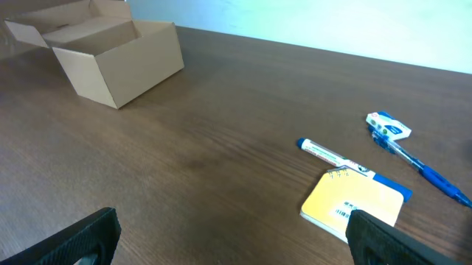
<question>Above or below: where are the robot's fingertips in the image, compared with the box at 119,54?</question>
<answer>The robot's fingertips appear below the box at 119,54 in the image.</answer>
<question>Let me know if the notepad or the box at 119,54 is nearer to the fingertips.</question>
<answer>The notepad is closer.</answer>
